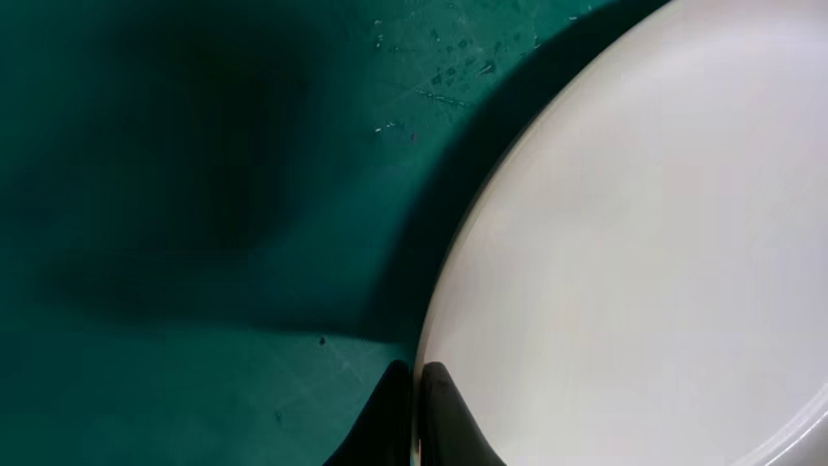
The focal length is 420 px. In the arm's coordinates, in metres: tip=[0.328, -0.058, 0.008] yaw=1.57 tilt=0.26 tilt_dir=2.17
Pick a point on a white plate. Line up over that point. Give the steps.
White plate: pixel (625, 330)
Spot straight below the gripper: (400, 346)
Gap right in the image ≈ 0.063 m
Gap up in the image ≈ 0.000 m
Image right, in the arm's axes = (cos(yaw), sin(yaw)) = (cos(1.57), sin(1.57)) = (0.001, 1.000)
Image up, in the arm's axes = (-sin(yaw), cos(yaw)) = (-1.000, 0.001)
Move = gap right · image right + gap up · image up = 0.063 · (0.001, 1.000) + 0.000 · (-1.000, 0.001) = (0.000, 0.063) m
Goal = tip + move = (0.328, -0.058) + (0.000, 0.063) = (0.328, 0.005) m
Length of the move = √(0.000² + 0.063²) = 0.063 m
Lined up before moving (within 0.02 m)? 0.063 ≥ 0.02, so no
